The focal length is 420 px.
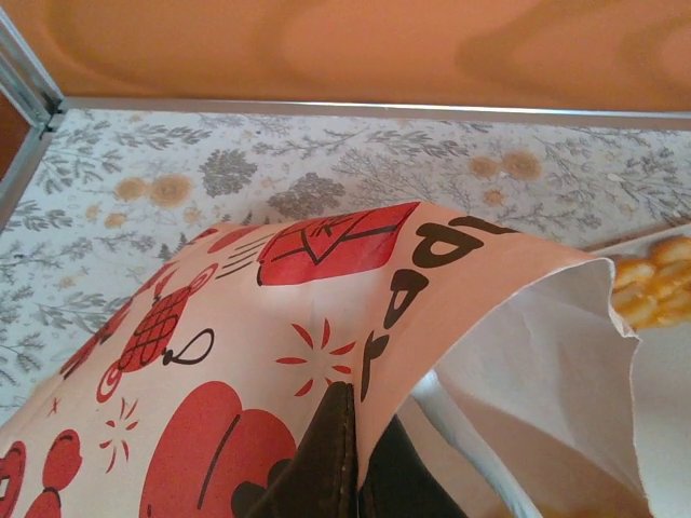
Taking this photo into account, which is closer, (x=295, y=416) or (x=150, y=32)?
(x=295, y=416)

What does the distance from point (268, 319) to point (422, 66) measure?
1.339ft

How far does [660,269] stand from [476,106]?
0.265 m

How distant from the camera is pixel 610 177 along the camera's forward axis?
0.423 meters

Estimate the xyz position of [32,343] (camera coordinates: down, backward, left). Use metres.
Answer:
(0.070, -0.342, 0.257)

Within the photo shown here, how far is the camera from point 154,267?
1.235 feet

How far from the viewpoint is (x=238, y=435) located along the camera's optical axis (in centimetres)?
11.9

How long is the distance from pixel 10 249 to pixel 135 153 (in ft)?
0.483

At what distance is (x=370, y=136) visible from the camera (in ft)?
1.487

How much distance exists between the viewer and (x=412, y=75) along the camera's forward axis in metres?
0.470

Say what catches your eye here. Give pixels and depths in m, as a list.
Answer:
- yellow braided loaf (654, 283): 0.334 m

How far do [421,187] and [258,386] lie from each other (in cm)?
32.7

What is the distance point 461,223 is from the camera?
0.112m

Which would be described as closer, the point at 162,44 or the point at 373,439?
the point at 373,439

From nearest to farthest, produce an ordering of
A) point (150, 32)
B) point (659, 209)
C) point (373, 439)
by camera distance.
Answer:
point (373, 439)
point (659, 209)
point (150, 32)

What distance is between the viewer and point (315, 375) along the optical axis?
0.415 feet

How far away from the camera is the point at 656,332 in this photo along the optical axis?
0.338 metres

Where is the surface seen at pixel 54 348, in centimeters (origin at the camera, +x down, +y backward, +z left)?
(7.4, -34.0, 23.8)
